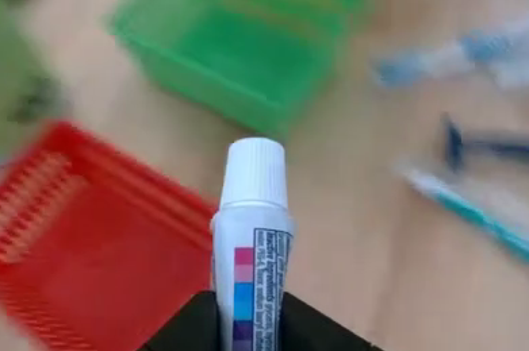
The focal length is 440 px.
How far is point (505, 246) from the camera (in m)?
0.26
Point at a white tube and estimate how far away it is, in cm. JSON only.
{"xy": [253, 226], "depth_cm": 9.6}
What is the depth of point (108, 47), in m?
0.38
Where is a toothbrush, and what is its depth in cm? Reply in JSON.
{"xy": [524, 247], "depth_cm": 25.5}
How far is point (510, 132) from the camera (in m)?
0.29
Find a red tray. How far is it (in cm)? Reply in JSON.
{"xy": [80, 243], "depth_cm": 30.3}
